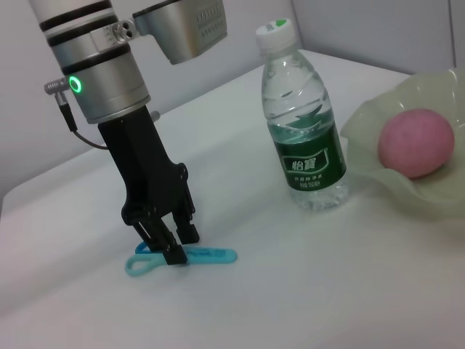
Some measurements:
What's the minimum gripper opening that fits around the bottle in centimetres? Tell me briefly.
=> Roughly 6 centimeters.
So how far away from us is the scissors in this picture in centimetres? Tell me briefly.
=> 42 centimeters, roughly.
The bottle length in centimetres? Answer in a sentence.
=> It comes to about 17 centimeters.
